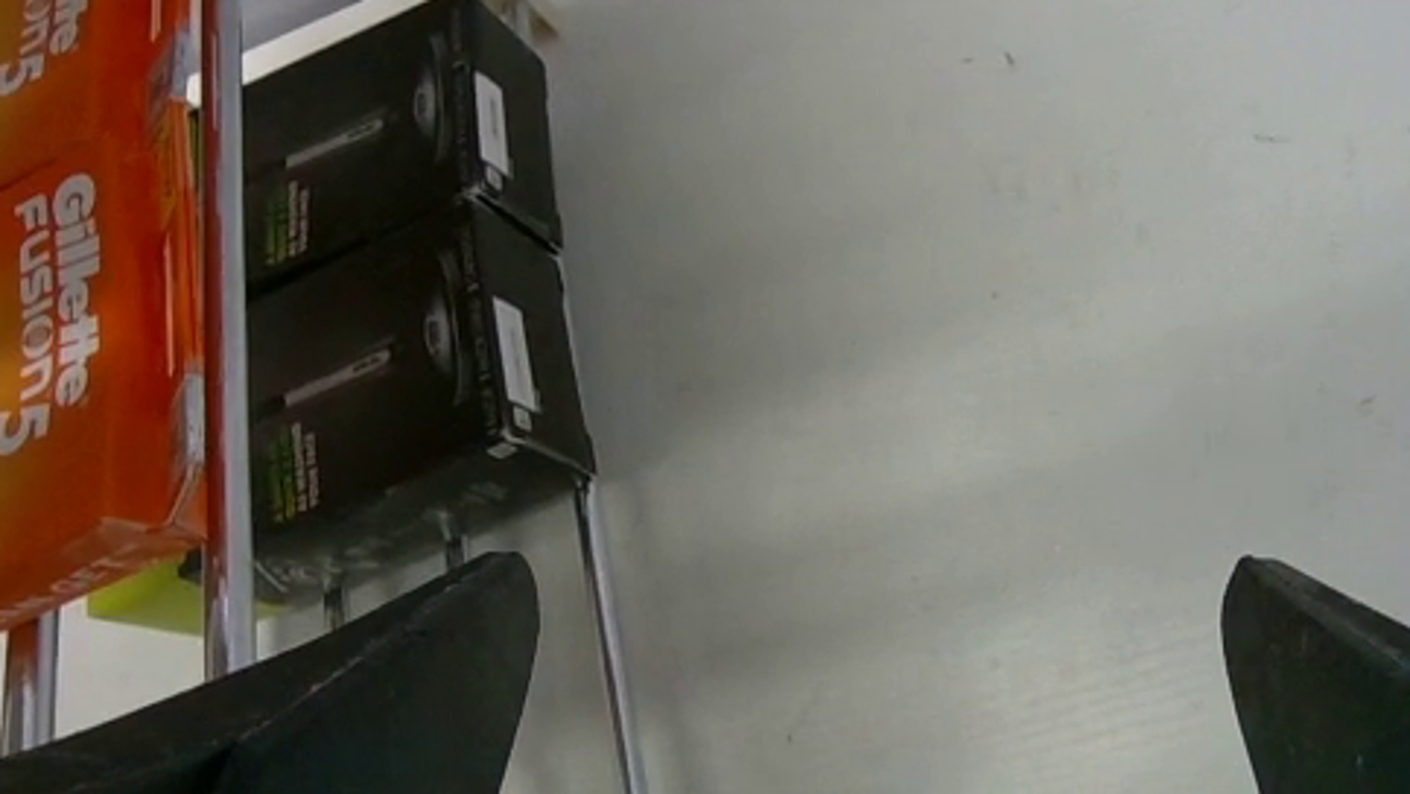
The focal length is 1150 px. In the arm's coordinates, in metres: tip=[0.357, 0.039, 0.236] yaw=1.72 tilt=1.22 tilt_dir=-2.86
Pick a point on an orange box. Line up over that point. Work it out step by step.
Orange box: at (77, 337)
Going straight down, the gripper lands at: (1128, 709)
Gap right in the image ≈ -0.185 m
Gap up in the image ≈ 0.064 m
Image right, in the arm's axes = (cos(yaw), sin(yaw)) = (cos(1.72), sin(1.72)) = (-0.149, 0.989)
Image up, in the arm's axes = (-sin(yaw), cos(yaw)) = (-0.989, -0.149)
Move = gap right × image right + gap up × image up = -0.185 × (-0.149, 0.989) + 0.064 × (-0.989, -0.149) = (-0.036, -0.193) m
Target = tip + move = (0.357, 0.039) + (-0.036, -0.193) = (0.321, -0.154) m
Distance to move = √((-0.036)² + (-0.193)²) = 0.196 m
Lined up to begin with (within 0.02 m)? 0.196 ≥ 0.02, so no
